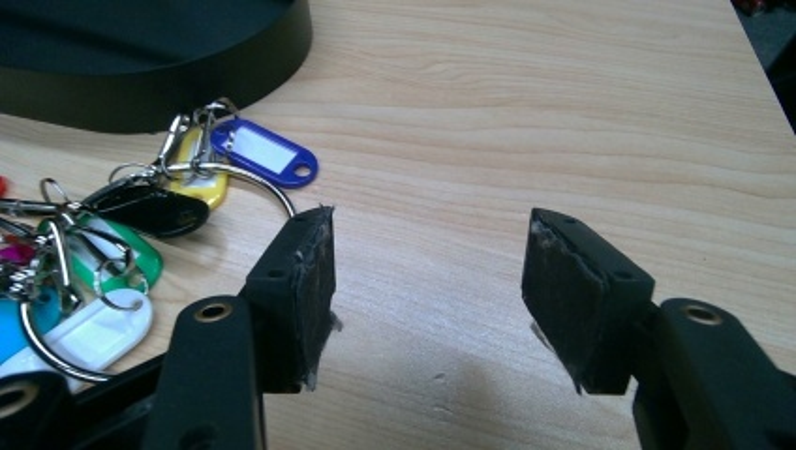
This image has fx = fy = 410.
> I need the length of the blue tag at (x=256, y=149). (Unit: meters)
close to 0.048 m
> What's the camera depth reading for the blue tag at (x=256, y=149) (meters)?
It's 0.169 m away.
